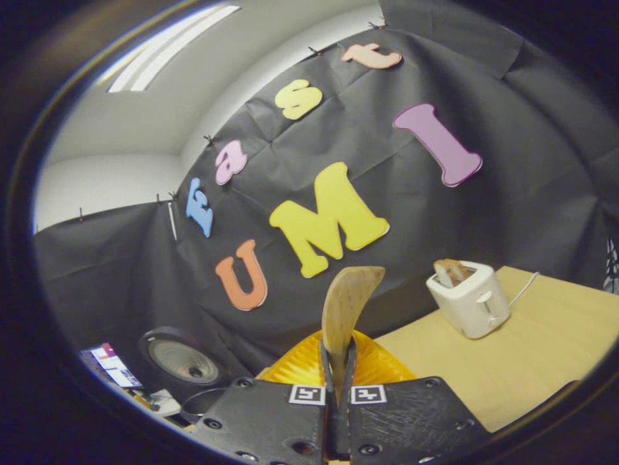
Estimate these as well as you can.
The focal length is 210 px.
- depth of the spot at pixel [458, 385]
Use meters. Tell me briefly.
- The spot at pixel [458, 385] is at a depth of 0.225 meters.
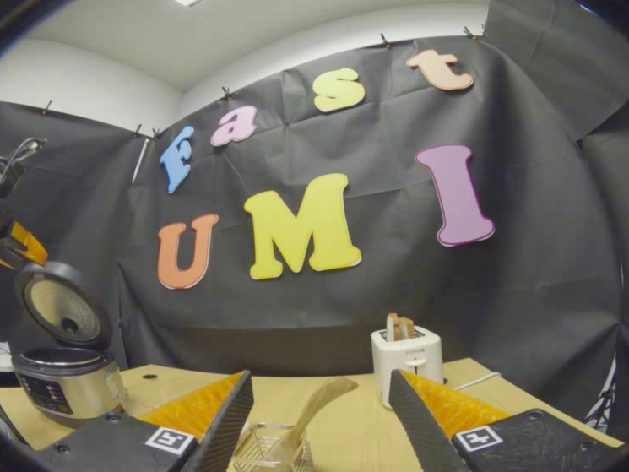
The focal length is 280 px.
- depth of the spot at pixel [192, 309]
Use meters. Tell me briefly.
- The spot at pixel [192, 309] is at a depth of 0.883 meters.
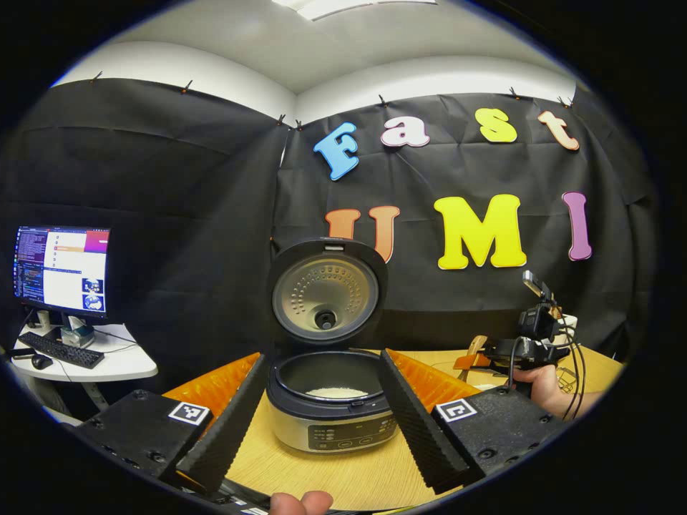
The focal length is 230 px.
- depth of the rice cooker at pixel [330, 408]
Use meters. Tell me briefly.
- The rice cooker at pixel [330, 408] is at a depth of 0.215 meters.
